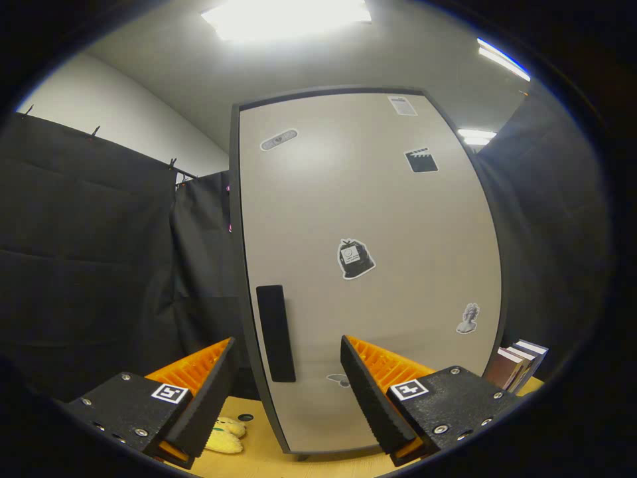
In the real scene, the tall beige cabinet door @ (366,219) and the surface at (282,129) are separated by 19 cm, point to point.
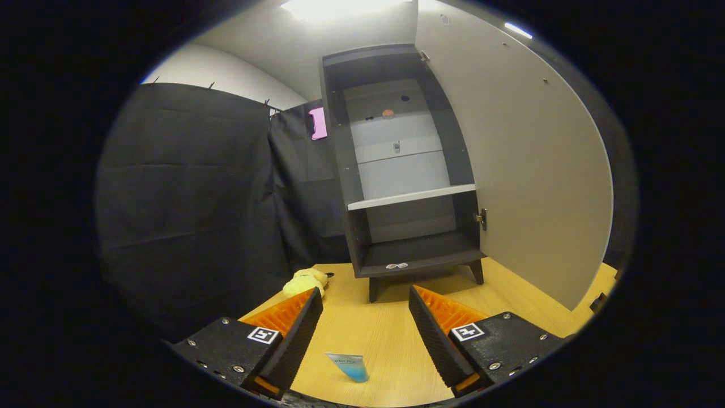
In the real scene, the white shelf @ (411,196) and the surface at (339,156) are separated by 21 cm, point to point.
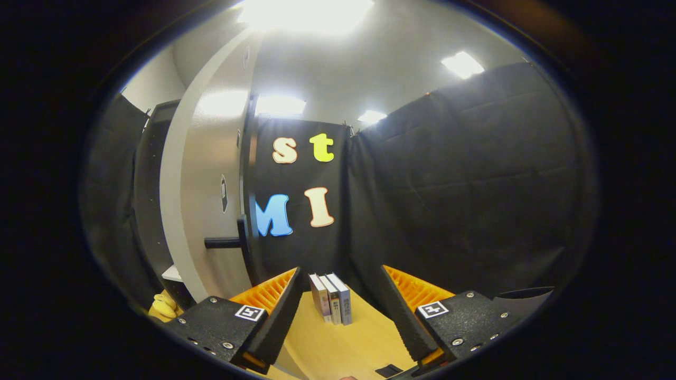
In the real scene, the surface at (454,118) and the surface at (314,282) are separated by 100 cm, point to point.
